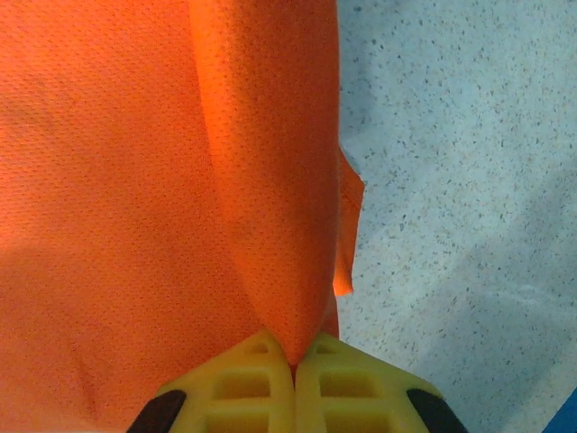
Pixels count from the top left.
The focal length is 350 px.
which nearer the spot at <456, 413> vs the spot at <106, 141> = The spot at <106, 141>
camera range to the spot at <261, 130> = 3.1 inches
the spot at <466, 294> z distance from camera = 10.9 inches
camera range to the spot at <512, 191> = 11.3 inches
the spot at <117, 188> vs the spot at <452, 184> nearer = The spot at <117, 188>
